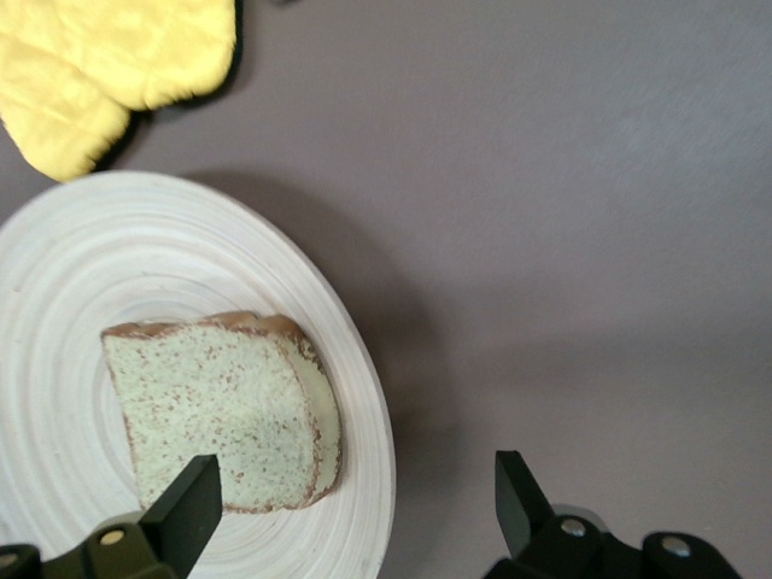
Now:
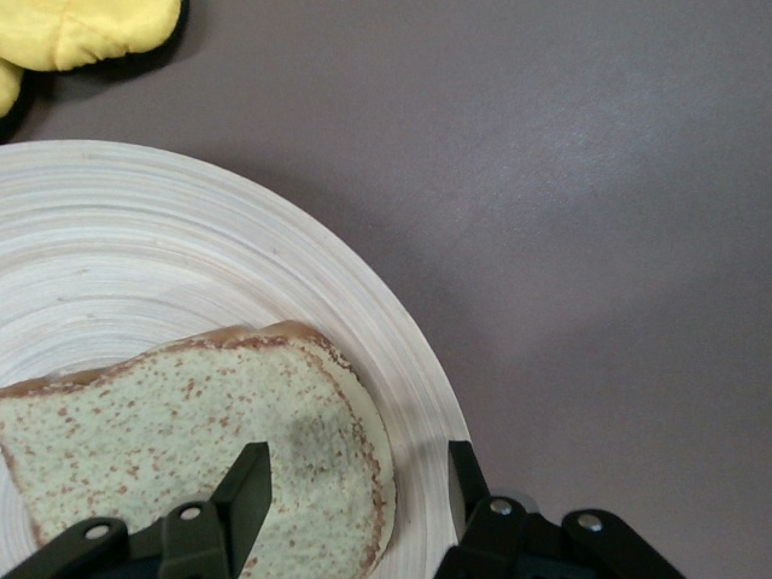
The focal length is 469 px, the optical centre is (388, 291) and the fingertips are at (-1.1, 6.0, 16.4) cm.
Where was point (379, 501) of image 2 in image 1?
[317, 457]
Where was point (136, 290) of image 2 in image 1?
[188, 274]
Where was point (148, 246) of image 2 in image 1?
[194, 247]
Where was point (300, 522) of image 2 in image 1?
[270, 458]
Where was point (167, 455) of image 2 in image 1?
[195, 392]
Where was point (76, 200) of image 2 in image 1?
[149, 211]
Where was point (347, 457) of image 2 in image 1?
[299, 422]
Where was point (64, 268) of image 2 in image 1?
[146, 253]
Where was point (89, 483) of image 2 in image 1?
[153, 399]
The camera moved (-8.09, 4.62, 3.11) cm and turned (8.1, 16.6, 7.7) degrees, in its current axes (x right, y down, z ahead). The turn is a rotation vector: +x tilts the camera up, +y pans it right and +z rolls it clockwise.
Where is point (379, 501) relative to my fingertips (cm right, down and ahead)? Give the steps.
Match in image 1: (317, 457)
Lens distortion: small
With the camera's turn undone = (317, 457) rotated by (-8.1, -16.6, -7.7) degrees = (190, 575)
Disparity in x = 190 - 379 = -189 px
Pixels from centre = 190 - 388 = -198 px
Depth = (focal length * move right - pixels from centre * move ahead) / disparity = (469 * (-8.09) - (-198) * 3.11) / (-189) = (-3794.21 - (-615.78)) / (-189) = -3178.43 / (-189) = 16.8 cm
Right of the camera = (x - centre x) * depth / focal length = (379 - 388) * 16.8 / 469 = -0.3 cm
Down from the camera = (y - centre y) * depth / focal length = (501 - 291) * 16.8 / 469 = 7.5 cm
Offset = (right, down, depth) - fingertips = (-0.3, 7.5, 16.8) - (-1.1, 6.0, 16.4) = (0.8, 1.5, 0.4) cm
Between the fingers? maybe
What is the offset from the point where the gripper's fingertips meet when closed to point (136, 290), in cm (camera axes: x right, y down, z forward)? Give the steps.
Match in image 1: (188, 274)
Lens distortion: small
With the camera's turn undone = (188, 274) rotated by (-8.1, -16.6, -7.7) degrees = (0, 387)
Disparity in x = 0 - 136 = -136 px
Pixels from centre = 0 - 388 = -388 px
Depth = (focal length * move right - pixels from centre * move ahead) / disparity = (469 * (-8.09) - (-388) * 3.11) / (-136) = (-3794.21 - (-1206.68)) / (-136) = -2587.53 / (-136) = 19.0 cm
Right of the camera = (x - centre x) * depth / focal length = (136 - 388) * 19.0 / 469 = -10.2 cm
Down from the camera = (y - centre y) * depth / focal length = (290 - 291) * 19.0 / 469 = 0.0 cm
Offset = (right, down, depth) - fingertips = (-10.2, 0.0, 19.0) - (-1.1, 6.0, 16.4) = (-9.1, -6.0, 2.6) cm
Between the fingers? no
